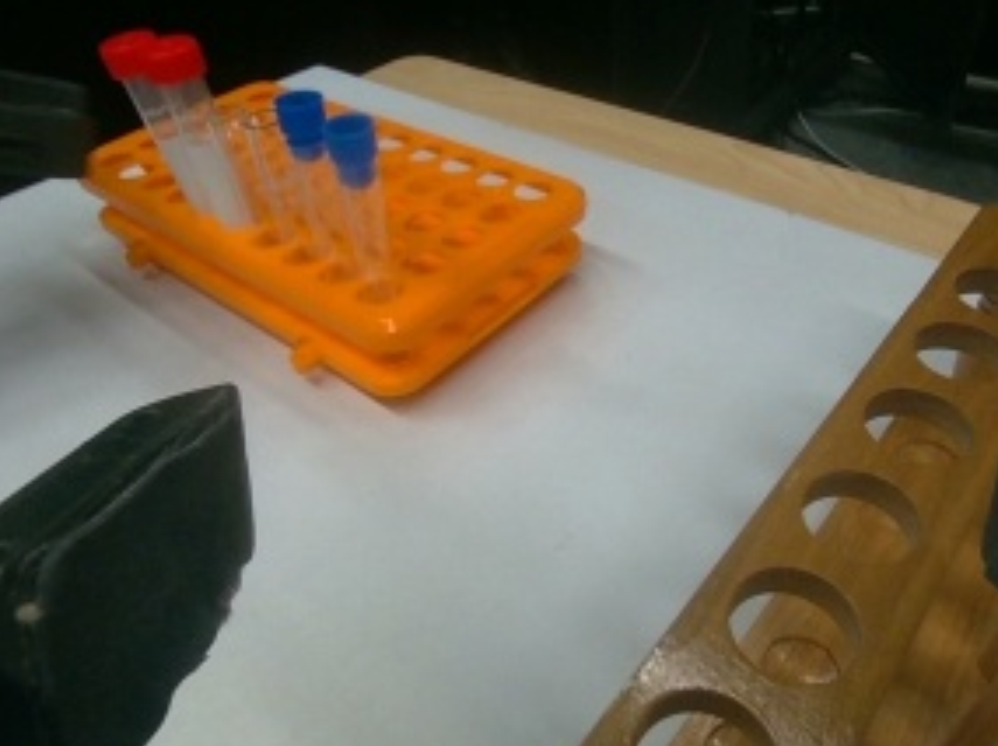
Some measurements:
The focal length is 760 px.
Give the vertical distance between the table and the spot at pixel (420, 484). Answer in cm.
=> 0.0
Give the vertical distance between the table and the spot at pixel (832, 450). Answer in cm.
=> 8.6
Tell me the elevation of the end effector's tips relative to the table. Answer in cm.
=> 13.1
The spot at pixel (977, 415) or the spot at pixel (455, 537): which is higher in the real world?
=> spot at pixel (977, 415)
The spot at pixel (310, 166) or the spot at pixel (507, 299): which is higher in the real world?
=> spot at pixel (310, 166)
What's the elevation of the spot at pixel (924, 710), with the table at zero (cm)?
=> 1.5
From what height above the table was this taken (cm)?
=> 21.2
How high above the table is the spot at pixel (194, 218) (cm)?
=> 4.8
